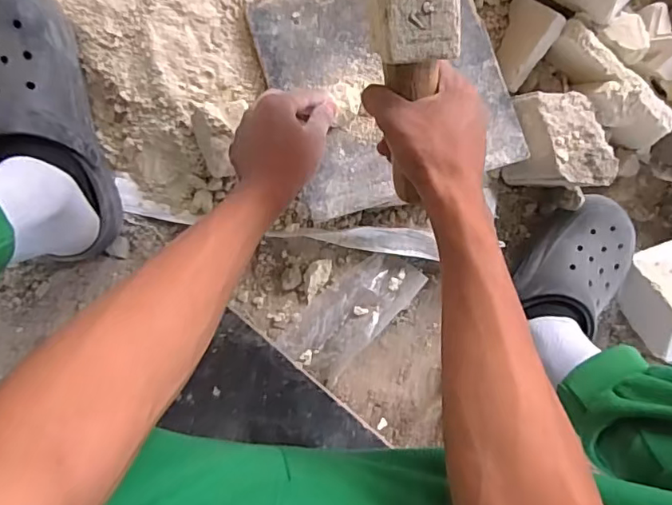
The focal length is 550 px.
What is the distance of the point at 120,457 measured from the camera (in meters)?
0.302

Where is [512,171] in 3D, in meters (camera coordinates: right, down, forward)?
(0.207, -0.095, 0.616)

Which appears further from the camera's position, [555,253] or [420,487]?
[555,253]

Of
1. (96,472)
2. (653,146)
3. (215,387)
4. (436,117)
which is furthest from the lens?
(653,146)

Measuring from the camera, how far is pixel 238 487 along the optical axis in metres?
0.368

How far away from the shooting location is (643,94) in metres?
0.574

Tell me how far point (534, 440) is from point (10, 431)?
0.845 feet

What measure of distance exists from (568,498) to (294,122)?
1.149 feet

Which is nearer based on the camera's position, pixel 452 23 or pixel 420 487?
pixel 452 23

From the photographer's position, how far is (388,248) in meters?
0.634

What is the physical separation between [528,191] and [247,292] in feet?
1.195

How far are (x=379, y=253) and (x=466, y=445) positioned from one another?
33.6 centimetres

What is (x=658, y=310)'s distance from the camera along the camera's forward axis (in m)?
0.595

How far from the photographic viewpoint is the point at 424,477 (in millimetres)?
405

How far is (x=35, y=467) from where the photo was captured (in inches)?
10.39

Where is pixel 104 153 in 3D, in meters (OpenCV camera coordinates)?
(-0.244, -0.107, 0.604)

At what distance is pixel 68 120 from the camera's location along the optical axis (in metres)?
0.522

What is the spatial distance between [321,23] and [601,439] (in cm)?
47.7

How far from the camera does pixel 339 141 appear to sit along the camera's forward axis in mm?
566

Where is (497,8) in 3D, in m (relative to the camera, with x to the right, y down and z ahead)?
(0.195, -0.294, 0.622)

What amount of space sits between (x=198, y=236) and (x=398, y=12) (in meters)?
0.201

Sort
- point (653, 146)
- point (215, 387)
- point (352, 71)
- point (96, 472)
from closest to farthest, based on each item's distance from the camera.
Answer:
point (96, 472) → point (215, 387) → point (352, 71) → point (653, 146)

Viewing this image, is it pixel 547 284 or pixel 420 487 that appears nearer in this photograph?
pixel 420 487
